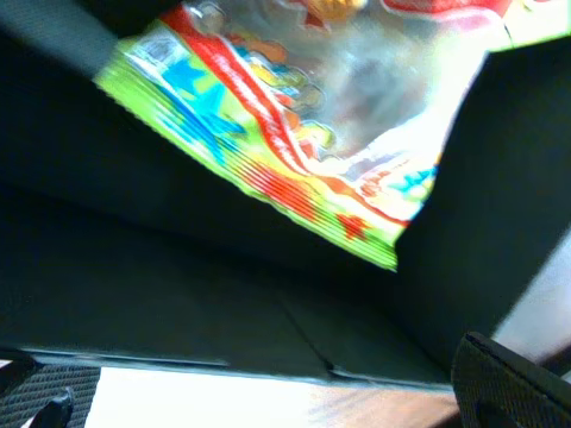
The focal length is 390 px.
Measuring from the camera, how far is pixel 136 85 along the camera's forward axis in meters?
0.124

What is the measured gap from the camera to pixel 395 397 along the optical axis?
1.025 feet

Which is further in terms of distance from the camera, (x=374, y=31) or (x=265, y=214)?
(x=265, y=214)

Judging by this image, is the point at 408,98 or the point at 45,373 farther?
the point at 408,98

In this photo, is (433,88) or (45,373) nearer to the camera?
(45,373)

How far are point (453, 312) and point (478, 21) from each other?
12.2 cm

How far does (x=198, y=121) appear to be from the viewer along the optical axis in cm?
13.2

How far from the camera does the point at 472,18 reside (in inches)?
5.14

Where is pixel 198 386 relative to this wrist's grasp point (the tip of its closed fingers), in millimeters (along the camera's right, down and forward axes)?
(-44, 60, 113)

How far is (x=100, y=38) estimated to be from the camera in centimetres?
12.1

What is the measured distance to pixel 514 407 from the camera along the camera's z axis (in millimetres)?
74

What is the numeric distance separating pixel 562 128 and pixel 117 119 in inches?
6.77

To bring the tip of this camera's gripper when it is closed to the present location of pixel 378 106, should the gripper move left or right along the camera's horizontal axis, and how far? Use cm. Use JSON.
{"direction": "right", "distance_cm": 3.7}

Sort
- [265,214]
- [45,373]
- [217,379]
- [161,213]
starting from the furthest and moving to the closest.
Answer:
[217,379]
[265,214]
[161,213]
[45,373]

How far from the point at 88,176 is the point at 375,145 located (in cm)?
10.5

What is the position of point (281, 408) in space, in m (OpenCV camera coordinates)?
(-0.003, 0.127, 0.250)

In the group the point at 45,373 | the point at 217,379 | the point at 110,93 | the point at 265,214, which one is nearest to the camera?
the point at 45,373

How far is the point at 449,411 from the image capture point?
369 millimetres

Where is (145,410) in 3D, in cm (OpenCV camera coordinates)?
(-7.3, 10.3, 19.7)

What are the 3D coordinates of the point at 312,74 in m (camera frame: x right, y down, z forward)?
(0.009, -0.048, 0.133)

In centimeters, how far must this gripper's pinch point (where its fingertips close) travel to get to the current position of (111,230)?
7.8

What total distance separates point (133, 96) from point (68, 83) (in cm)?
2.1

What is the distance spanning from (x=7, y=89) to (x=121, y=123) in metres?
0.034

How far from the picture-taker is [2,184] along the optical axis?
0.126 meters

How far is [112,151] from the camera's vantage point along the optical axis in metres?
0.137

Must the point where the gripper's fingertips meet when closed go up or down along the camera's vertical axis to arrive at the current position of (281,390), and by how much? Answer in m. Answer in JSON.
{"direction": "down", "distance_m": 0.077}

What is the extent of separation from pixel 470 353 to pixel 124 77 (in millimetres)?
126
